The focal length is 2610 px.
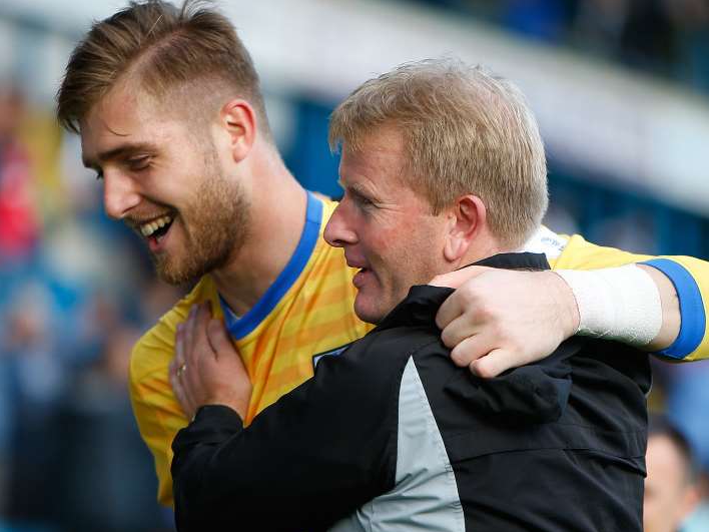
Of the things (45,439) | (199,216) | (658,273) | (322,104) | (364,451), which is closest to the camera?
(364,451)

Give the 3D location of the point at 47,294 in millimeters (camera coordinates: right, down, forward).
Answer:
(-2154, 197, 18317)

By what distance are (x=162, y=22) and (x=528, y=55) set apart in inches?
707

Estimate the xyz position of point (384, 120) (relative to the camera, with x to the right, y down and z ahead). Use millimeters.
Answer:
(55, -272, 4892)

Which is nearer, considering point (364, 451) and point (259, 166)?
point (364, 451)

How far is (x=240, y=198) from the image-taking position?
21.1 feet

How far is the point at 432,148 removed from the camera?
15.7ft

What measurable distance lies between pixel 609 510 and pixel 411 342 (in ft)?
1.50

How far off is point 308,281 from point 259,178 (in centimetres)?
35

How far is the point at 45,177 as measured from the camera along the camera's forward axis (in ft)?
63.0

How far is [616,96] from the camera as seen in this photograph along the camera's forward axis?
83.3ft

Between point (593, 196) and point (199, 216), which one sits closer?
point (199, 216)

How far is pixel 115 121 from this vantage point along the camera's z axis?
6.19m

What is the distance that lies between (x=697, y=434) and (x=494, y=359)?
1927cm

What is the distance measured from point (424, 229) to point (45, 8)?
1500 centimetres

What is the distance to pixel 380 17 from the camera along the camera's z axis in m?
22.7

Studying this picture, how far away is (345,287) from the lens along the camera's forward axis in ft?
20.2

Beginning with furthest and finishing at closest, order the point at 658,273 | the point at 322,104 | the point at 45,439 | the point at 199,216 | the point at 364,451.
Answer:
the point at 322,104, the point at 45,439, the point at 199,216, the point at 658,273, the point at 364,451

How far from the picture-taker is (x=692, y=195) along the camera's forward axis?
26.4 meters

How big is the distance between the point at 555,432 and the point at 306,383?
0.44m

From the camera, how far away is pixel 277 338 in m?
6.24

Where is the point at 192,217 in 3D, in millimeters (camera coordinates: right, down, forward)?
(-391, -116, 6307)

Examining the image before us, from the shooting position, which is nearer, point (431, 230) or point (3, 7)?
point (431, 230)
